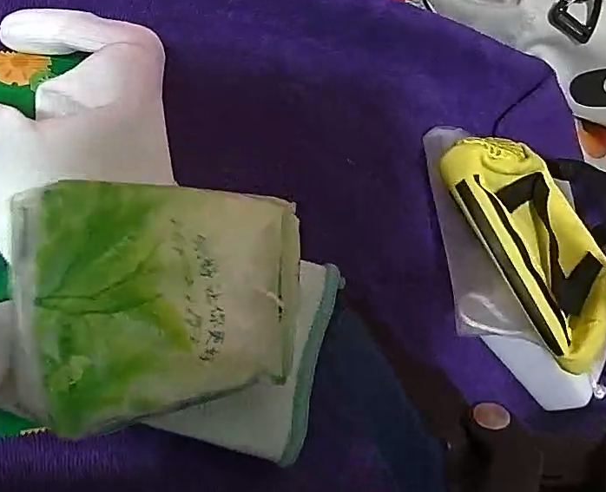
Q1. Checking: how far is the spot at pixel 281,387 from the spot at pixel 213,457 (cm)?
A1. 3.1 cm.

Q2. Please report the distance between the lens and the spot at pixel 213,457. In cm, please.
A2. 15.8 cm.

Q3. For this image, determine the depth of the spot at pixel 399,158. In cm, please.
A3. 23.9 cm.

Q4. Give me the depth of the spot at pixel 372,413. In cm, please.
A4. 10.1 cm.

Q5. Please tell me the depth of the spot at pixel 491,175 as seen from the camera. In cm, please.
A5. 20.4 cm.

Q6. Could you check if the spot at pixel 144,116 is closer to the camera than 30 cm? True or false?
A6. True.

